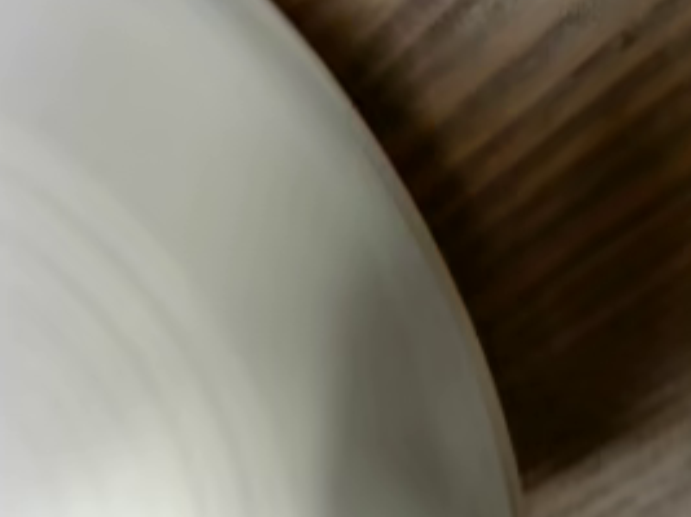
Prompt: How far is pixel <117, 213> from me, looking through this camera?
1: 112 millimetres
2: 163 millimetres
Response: 1

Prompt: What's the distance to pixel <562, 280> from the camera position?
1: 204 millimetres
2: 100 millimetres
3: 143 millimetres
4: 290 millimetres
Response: 2

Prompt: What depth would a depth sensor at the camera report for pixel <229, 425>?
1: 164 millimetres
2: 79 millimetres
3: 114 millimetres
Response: 3

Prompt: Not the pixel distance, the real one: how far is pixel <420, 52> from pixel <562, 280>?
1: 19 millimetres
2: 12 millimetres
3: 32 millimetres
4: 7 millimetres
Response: 3

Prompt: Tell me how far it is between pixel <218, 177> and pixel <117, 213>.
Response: 15 millimetres

